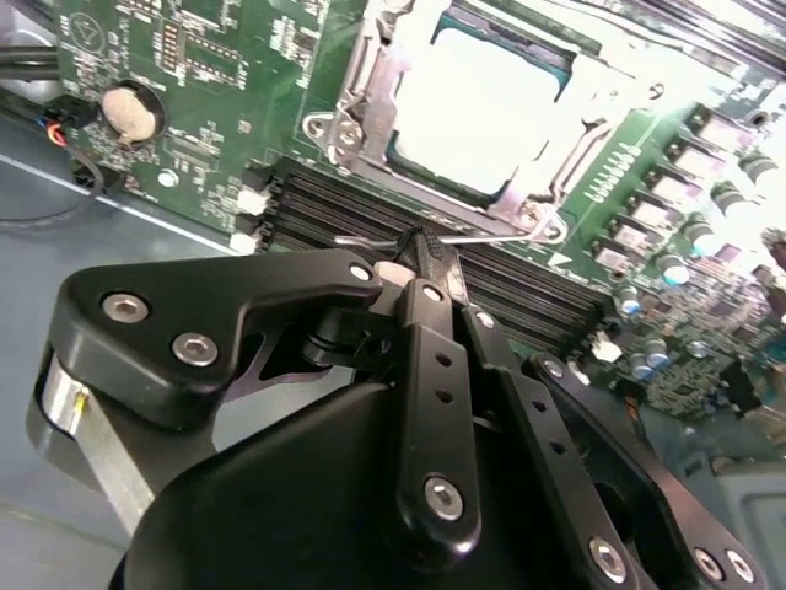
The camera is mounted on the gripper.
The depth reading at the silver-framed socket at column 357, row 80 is 0.155 m.
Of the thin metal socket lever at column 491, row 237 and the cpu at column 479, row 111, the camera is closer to the cpu.
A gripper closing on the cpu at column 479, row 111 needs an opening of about 0.047 m.
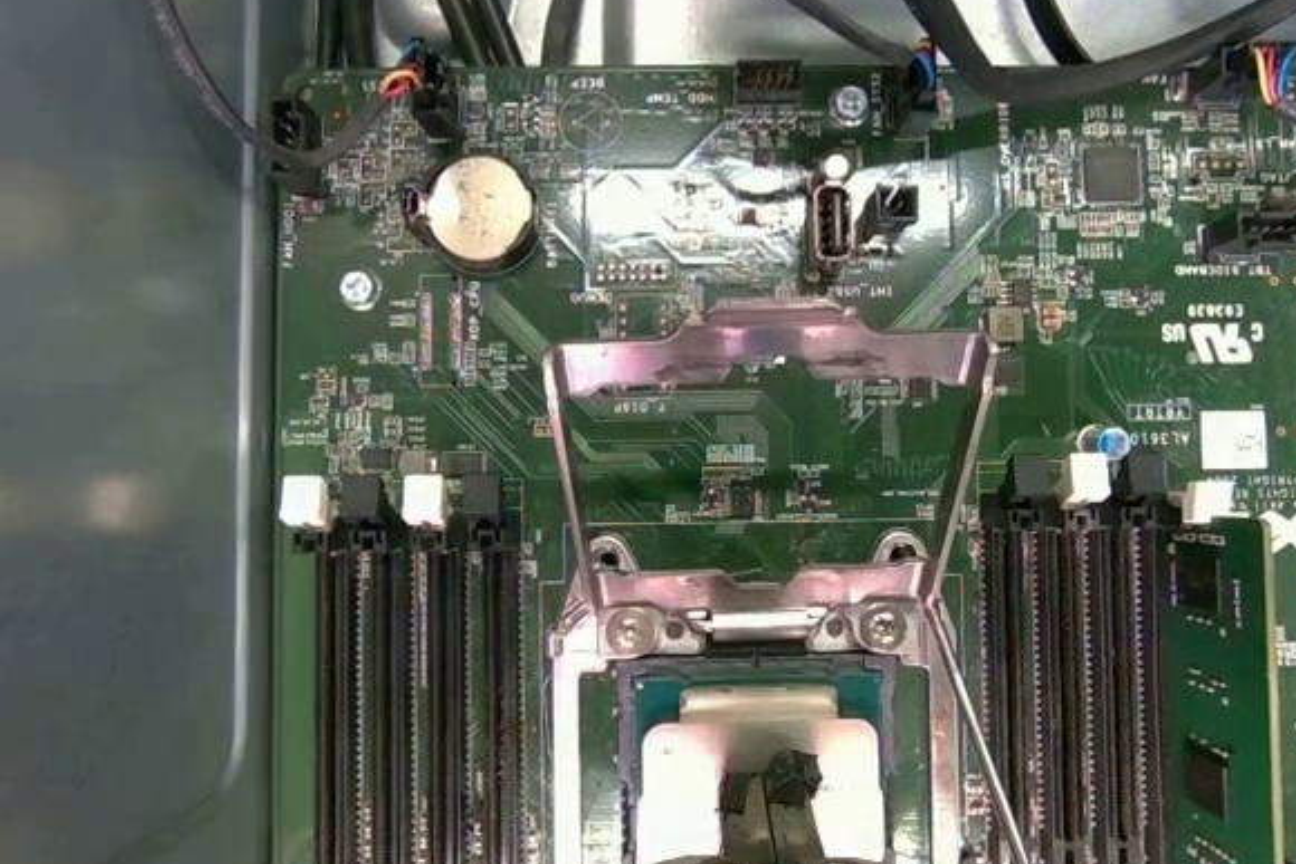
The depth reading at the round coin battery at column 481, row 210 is 0.165 m.
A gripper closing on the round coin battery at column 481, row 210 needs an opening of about 0.024 m.
